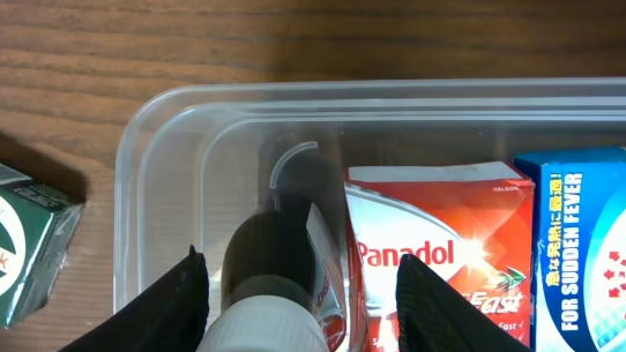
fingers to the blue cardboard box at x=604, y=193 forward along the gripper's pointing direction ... 5.4 centimetres
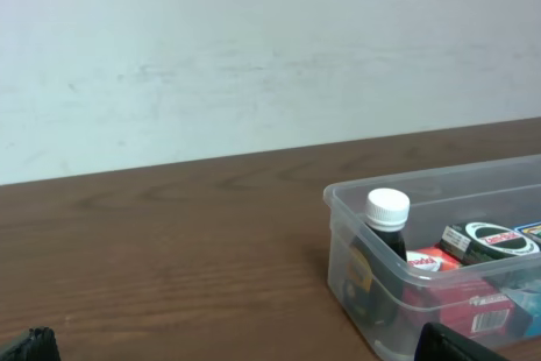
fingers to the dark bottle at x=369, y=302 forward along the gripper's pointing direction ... 15.5 centimetres
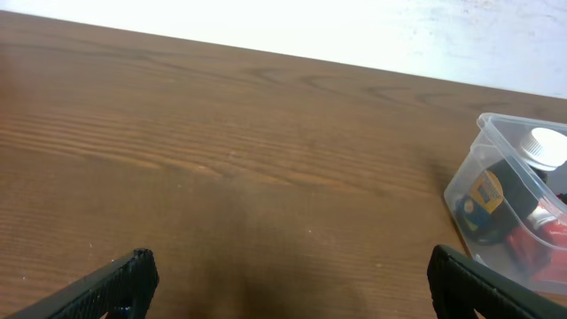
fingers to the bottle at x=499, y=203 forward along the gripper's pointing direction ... 12.5 centimetres
